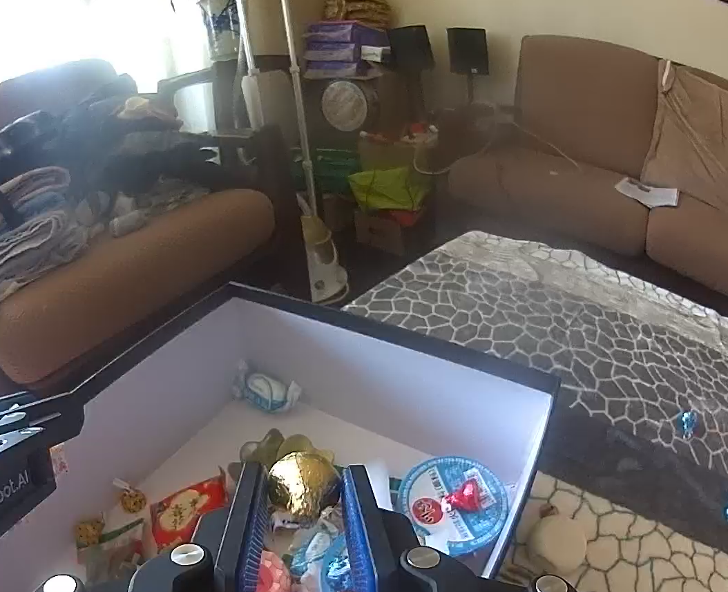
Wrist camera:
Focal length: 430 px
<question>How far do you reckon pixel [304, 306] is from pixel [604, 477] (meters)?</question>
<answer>0.297m</answer>
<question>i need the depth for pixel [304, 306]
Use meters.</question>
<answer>0.334m</answer>
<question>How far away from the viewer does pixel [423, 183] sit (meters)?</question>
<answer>1.432m</answer>
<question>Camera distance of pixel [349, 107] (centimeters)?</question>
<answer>175.0cm</answer>
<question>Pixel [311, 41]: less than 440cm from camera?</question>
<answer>yes</answer>
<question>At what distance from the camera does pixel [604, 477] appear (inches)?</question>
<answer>11.9in</answer>
